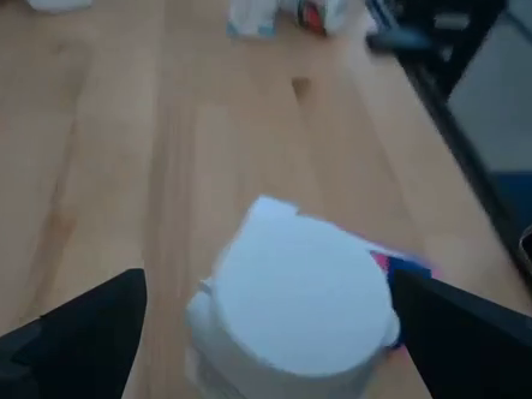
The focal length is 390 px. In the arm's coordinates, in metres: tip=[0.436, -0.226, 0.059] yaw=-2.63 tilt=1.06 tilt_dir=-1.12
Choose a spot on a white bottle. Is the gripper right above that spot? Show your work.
White bottle: at (293, 322)
Where the gripper would land: (269, 288)
Offset right in the image ≈ 0.002 m
Offset up in the image ≈ -0.017 m
Image right, in the arm's axes = (cos(yaw), sin(yaw)) = (cos(-2.63), sin(-2.63)) = (-0.872, -0.490)
Image up, in the arm's axes = (-sin(yaw), cos(yaw)) = (0.490, -0.872)
Move = offset right × image right + offset up × image up = 0.002 × (-0.872, -0.490) + (-0.017) × (0.490, -0.872) = (-0.010, 0.014) m
Goal = tip + move = (0.436, -0.226) + (-0.010, 0.014) = (0.426, -0.212) m
Distance to move = √((-0.010)² + 0.014²) = 0.017 m
Lined up (within 0.02 m)? 0.017 < 0.02, so yes
